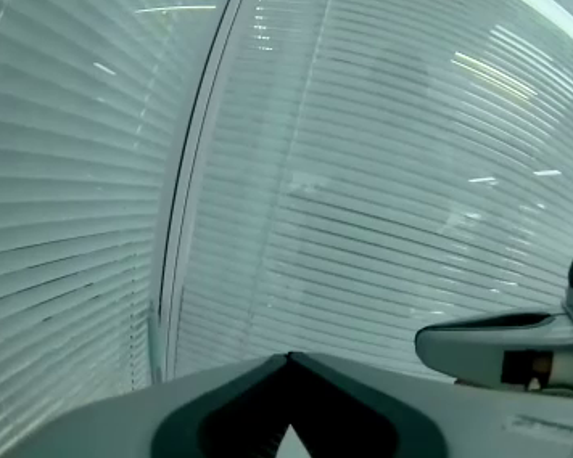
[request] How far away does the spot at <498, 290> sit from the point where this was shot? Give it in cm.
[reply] 44.2 cm
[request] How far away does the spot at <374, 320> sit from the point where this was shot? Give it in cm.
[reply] 46.1 cm
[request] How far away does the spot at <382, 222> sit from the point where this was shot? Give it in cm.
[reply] 44.8 cm
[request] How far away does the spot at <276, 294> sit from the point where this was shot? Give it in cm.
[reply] 47.0 cm
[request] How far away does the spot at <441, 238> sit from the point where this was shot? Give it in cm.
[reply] 44.3 cm
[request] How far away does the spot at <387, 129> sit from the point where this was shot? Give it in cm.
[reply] 43.7 cm
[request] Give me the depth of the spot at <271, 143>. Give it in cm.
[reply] 45.1 cm
